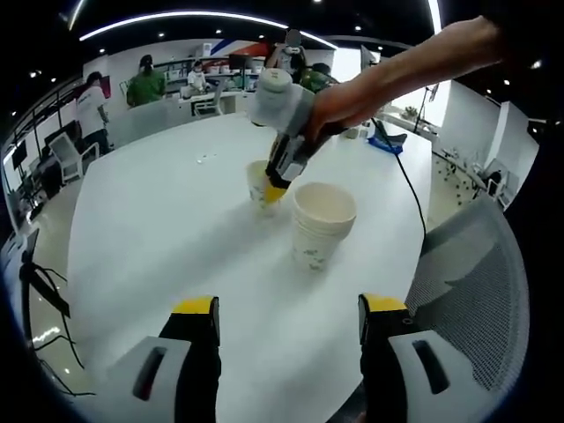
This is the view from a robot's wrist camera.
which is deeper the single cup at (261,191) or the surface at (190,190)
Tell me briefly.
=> The surface at (190,190).
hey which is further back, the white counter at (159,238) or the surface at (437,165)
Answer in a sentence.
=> The surface at (437,165) is more distant.
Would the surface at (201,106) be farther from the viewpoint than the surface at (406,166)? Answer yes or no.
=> Yes
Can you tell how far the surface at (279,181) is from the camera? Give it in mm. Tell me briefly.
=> Close to 289 millimetres.
